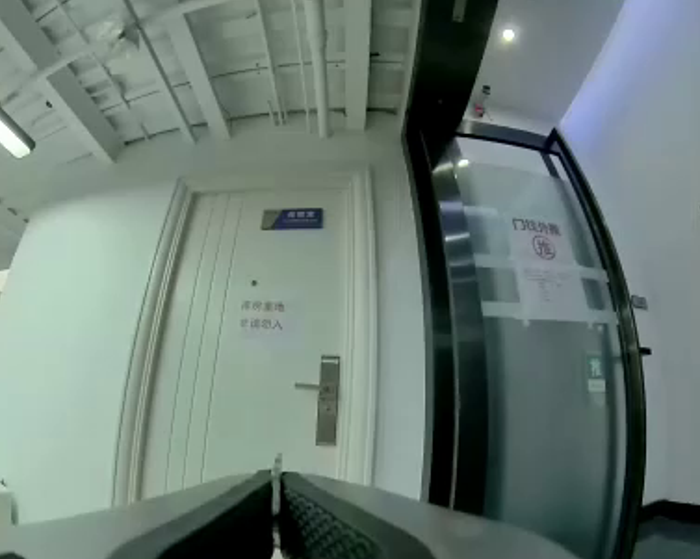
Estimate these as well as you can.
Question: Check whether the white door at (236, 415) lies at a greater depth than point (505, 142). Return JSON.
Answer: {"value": false}

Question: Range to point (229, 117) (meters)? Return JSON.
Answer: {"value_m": 1.736}

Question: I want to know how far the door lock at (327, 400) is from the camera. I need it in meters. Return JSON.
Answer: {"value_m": 0.984}

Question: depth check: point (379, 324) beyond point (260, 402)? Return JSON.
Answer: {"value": true}

